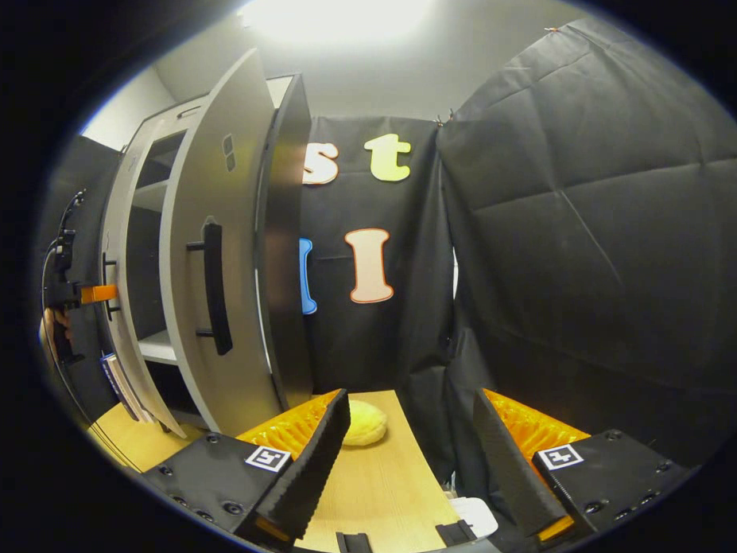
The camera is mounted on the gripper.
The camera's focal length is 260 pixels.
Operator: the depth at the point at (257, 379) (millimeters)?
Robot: About 381 mm
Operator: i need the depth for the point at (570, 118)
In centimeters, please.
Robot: About 32 cm
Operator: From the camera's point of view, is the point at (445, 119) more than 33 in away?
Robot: Yes
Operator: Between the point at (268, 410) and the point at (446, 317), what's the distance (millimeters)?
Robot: About 823 mm
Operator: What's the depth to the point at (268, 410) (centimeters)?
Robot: About 38 cm
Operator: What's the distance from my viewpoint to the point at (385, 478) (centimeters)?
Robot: About 42 cm
